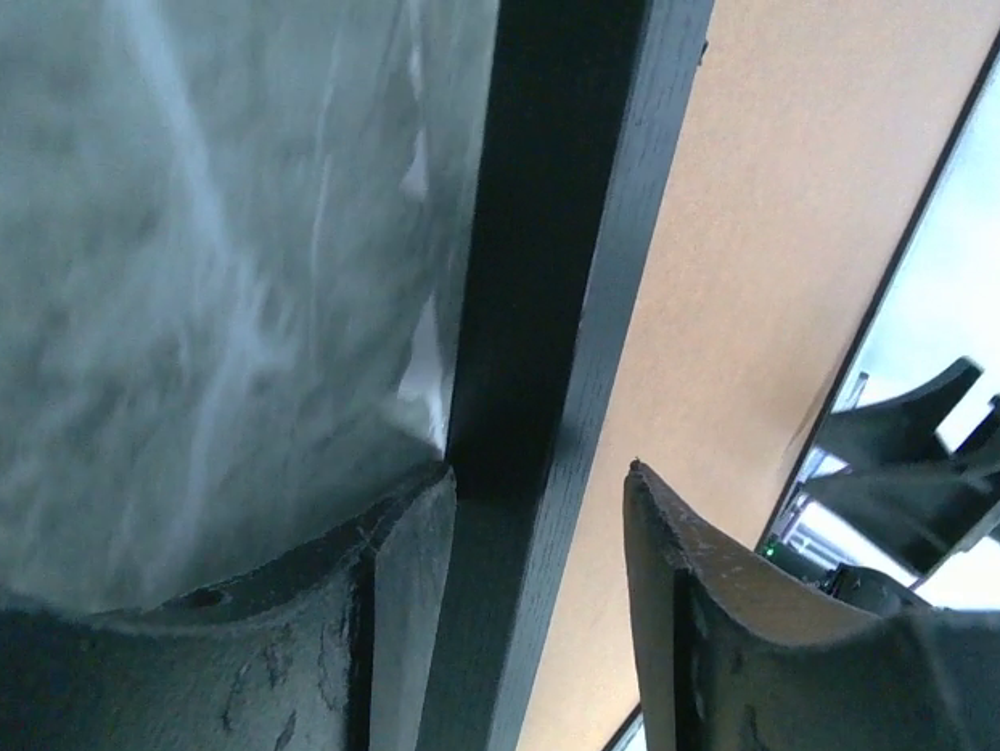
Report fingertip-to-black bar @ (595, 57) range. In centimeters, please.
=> About 8.2 cm
